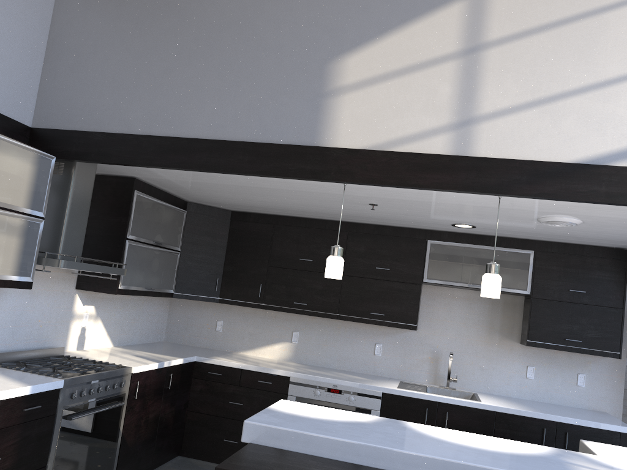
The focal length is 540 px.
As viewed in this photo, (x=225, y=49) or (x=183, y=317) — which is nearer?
(x=225, y=49)

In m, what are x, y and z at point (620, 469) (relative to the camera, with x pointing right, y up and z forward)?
(1.38, -1.01, 2.43)

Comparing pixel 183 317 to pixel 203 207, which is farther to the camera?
pixel 183 317

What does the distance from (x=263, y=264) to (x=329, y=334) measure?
938 mm

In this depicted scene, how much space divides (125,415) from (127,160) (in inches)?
70.9

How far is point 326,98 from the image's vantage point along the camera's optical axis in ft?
10.3

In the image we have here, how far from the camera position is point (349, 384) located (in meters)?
4.54

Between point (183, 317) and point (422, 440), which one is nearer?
point (422, 440)

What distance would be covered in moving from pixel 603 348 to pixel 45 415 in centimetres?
414

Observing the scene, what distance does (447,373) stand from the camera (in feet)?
16.5

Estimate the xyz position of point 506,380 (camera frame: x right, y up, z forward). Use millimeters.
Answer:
(1741, -1239, 4907)

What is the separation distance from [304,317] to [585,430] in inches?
102

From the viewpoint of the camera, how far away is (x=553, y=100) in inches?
113

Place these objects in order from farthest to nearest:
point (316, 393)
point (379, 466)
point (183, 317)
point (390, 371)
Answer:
point (183, 317) → point (390, 371) → point (316, 393) → point (379, 466)

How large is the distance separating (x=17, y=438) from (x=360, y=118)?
251cm

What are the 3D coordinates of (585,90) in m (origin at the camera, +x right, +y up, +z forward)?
(1.42, 0.80, 2.84)

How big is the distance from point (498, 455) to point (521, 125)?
1666 mm

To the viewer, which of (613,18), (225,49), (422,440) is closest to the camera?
(422,440)

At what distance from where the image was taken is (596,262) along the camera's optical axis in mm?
4560

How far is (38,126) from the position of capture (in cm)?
354

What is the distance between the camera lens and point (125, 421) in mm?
3831

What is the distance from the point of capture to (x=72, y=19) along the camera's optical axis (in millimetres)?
3592

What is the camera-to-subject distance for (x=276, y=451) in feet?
7.59
